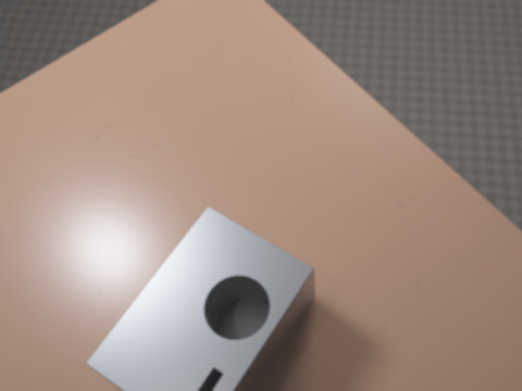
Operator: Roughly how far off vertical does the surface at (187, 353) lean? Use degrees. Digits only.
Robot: 90
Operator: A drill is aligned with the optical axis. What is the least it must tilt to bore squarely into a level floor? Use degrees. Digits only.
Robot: 28
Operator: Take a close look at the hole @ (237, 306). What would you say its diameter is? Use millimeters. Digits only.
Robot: 38
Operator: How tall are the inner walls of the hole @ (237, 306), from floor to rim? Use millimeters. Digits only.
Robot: 44
